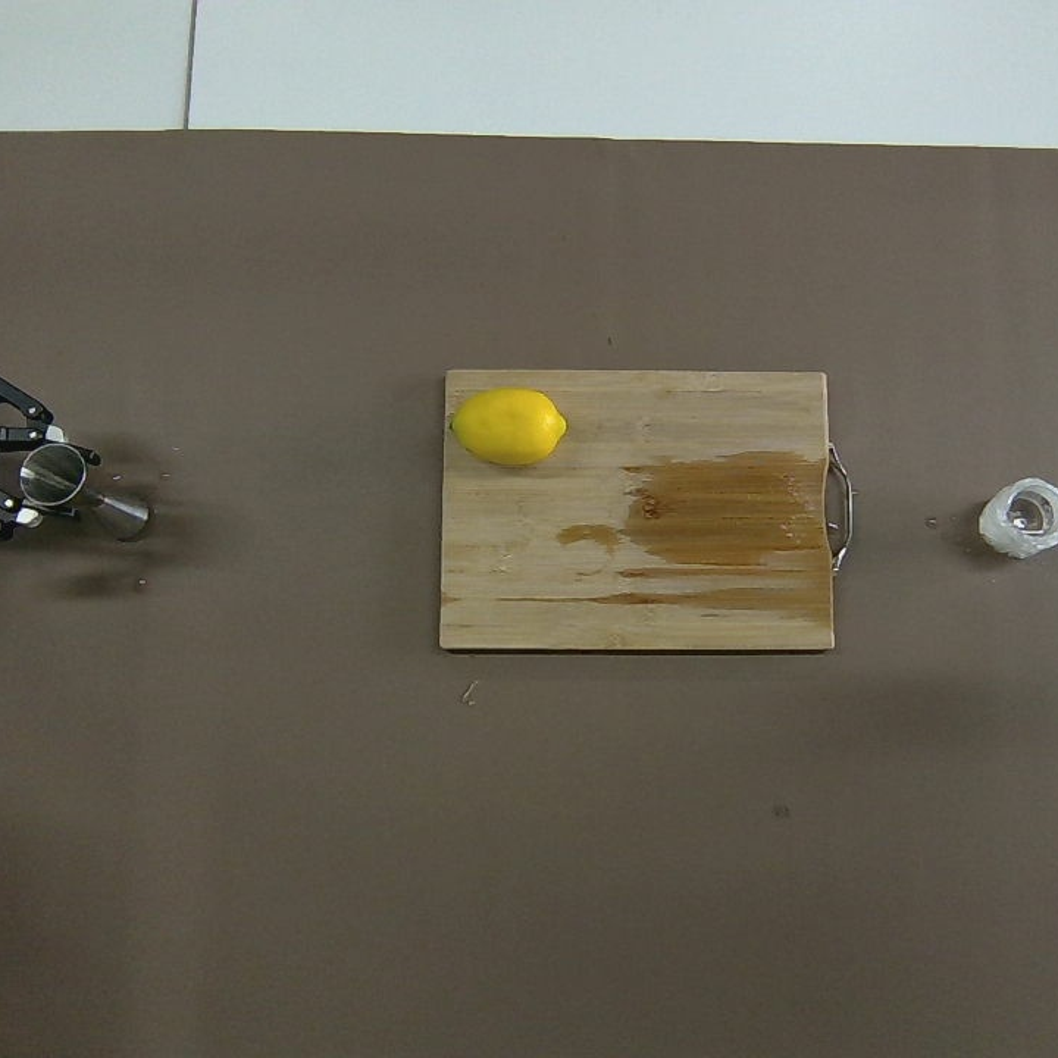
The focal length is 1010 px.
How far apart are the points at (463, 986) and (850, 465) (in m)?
0.550
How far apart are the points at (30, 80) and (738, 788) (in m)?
0.914
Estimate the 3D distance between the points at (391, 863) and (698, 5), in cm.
83.3
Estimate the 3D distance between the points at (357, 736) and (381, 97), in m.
0.583
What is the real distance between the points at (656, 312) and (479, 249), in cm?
17.3
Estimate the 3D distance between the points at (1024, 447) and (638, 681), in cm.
39.9
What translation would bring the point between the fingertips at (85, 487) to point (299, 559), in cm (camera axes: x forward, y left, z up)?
9.4, -13.7, -5.9
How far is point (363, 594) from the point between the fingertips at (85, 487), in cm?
23.1
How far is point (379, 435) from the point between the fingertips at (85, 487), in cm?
23.6
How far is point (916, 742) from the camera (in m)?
0.857
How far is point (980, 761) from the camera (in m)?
0.855
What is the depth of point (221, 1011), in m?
0.819
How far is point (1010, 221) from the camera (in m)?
0.925
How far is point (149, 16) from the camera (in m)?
0.945
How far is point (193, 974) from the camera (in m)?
0.823
